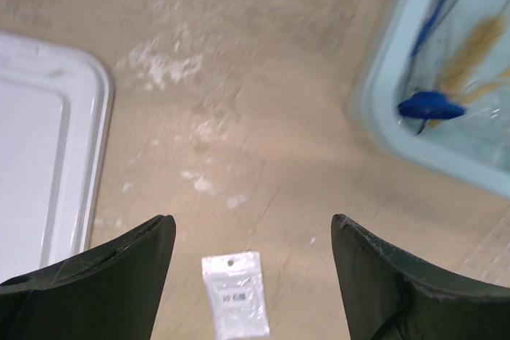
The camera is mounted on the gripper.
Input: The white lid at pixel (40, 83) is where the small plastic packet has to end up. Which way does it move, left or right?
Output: Left
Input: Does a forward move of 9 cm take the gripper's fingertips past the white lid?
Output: No
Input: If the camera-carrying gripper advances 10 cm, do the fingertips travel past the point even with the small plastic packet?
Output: Yes
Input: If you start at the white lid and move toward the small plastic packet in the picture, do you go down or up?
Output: Down
